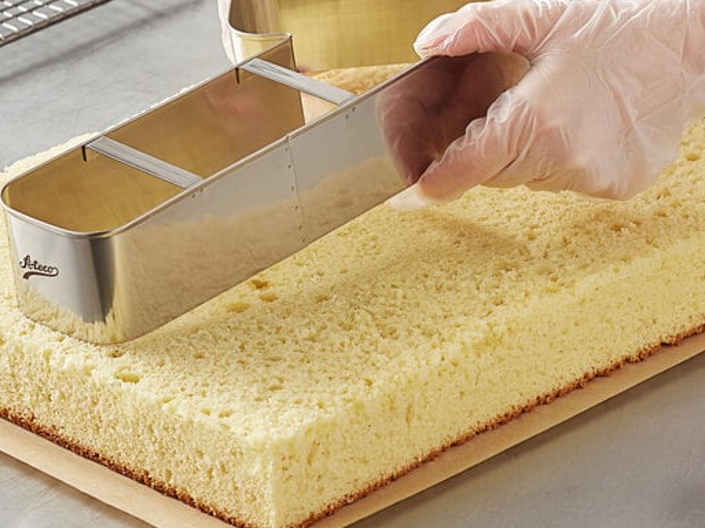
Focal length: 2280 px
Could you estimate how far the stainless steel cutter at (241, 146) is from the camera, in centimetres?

100.5 centimetres

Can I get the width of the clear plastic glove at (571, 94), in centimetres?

9.1 centimetres

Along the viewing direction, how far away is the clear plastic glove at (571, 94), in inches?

38.8 inches

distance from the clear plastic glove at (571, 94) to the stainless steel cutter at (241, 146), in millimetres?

146 millimetres

